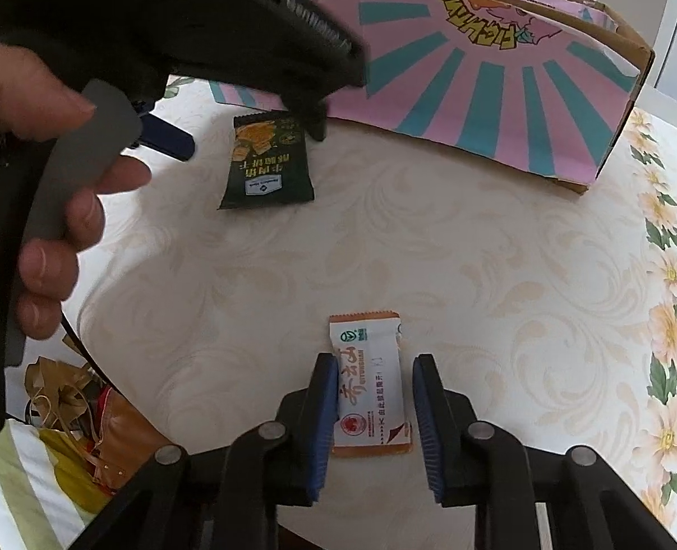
> How far apart, point to point, are the spot at pixel (484, 191) and the spot at pixel (565, 79), in centimeters?
7.8 centimetres
> How far apart, point to point, are the spot at pixel (588, 152) and the spot at pixel (292, 424), in centimeters?
19.1 centimetres
> How far apart, point to point, are the spot at pixel (156, 340) and the spot at pixel (236, 192), in centimeters?
9.0 centimetres
